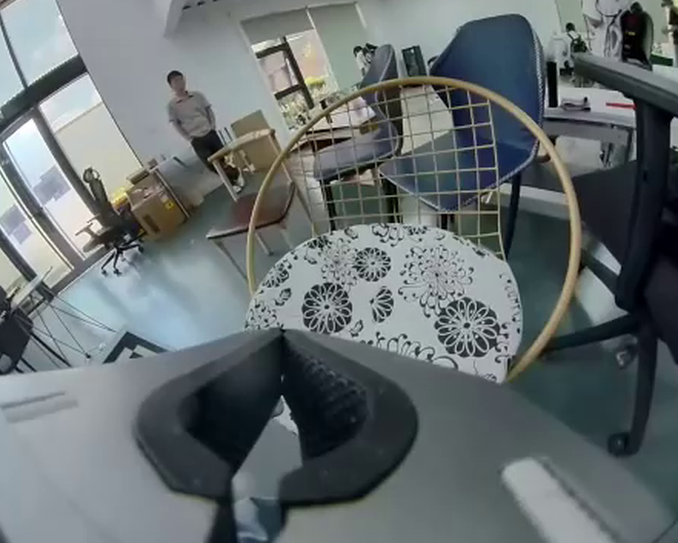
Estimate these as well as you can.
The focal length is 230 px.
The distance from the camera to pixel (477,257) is 35 cm.
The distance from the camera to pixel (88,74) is 113 cm.
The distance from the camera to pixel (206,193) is 261 cm.
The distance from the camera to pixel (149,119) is 190 cm.
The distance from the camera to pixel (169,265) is 170 cm.
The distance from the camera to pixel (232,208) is 101 cm.
